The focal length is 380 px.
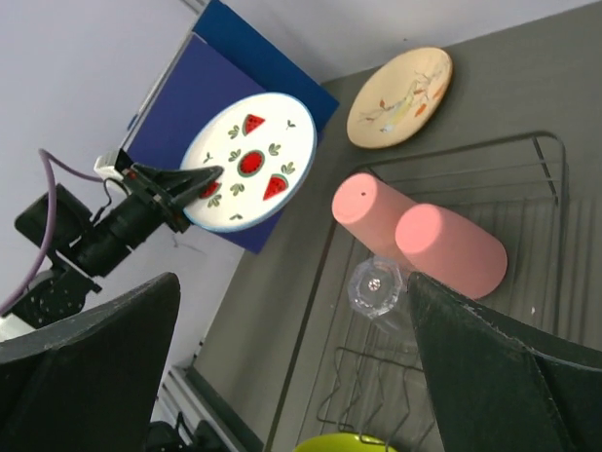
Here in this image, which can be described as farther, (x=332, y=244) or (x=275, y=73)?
(x=275, y=73)

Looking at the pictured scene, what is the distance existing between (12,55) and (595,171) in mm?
858

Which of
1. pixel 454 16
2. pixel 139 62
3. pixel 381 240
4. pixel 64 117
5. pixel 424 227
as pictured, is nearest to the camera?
pixel 424 227

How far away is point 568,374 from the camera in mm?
61

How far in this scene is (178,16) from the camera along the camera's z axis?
2.554 ft

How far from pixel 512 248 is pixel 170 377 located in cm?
73.7

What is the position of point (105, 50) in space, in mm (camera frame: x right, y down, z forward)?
(-366, -329, 712)

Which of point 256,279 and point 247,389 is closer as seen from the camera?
point 247,389

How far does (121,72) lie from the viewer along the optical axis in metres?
0.732

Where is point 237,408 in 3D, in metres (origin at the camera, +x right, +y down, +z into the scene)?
(-0.107, 0.308, 0.638)

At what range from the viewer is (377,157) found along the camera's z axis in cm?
64.8

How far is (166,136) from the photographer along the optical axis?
645mm

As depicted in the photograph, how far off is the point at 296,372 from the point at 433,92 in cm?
48.4

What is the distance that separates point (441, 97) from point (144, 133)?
18.65 inches

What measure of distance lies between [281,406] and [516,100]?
0.534 meters

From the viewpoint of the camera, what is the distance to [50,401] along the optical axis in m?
0.071

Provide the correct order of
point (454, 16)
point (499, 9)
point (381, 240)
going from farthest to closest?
point (454, 16) > point (499, 9) > point (381, 240)

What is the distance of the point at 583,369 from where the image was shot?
60 millimetres

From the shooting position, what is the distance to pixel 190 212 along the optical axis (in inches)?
19.45

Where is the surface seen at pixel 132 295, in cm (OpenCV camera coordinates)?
(-4.9, 2.1, 11.2)

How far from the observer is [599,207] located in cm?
37.4

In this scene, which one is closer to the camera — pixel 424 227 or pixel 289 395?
pixel 424 227

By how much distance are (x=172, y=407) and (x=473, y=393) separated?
82.5cm
